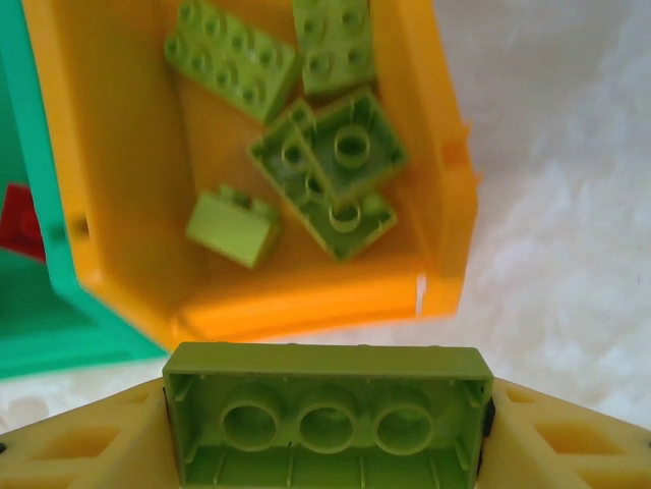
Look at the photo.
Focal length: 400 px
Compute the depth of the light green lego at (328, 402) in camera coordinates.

Somewhere near 8.2 cm.

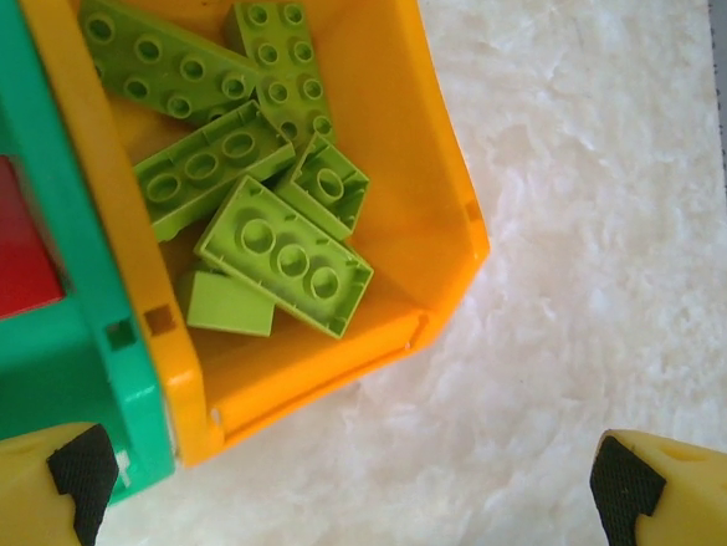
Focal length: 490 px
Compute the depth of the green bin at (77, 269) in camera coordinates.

Somewhere near 11.5 cm.

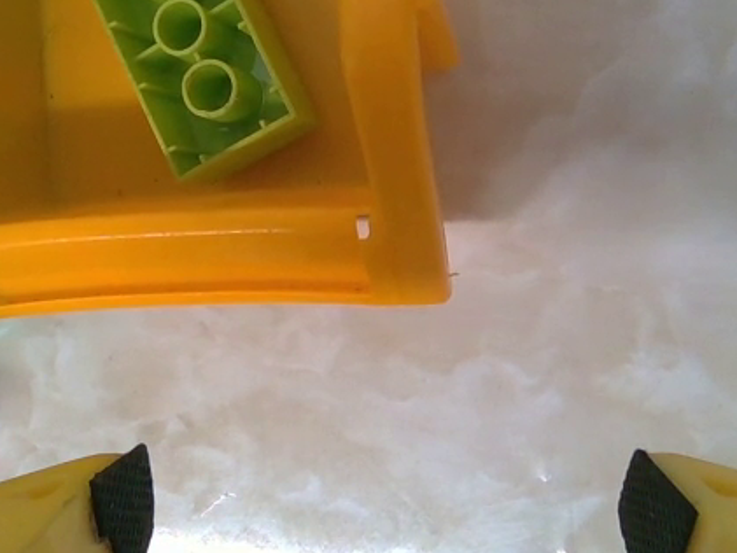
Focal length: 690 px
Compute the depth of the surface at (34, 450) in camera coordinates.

Somewhere near 20.4 cm.

